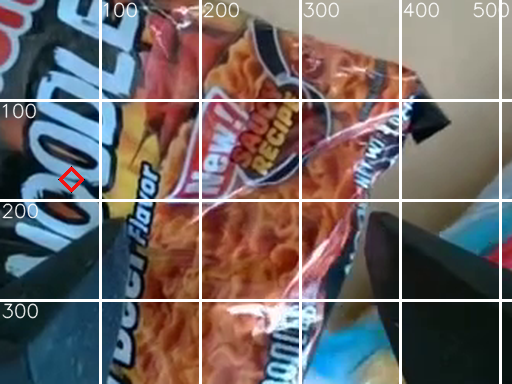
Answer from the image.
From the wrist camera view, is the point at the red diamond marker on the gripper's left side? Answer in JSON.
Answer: {"answer": true}
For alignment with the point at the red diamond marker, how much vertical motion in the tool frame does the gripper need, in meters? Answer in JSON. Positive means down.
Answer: {"down_m": -0.020}
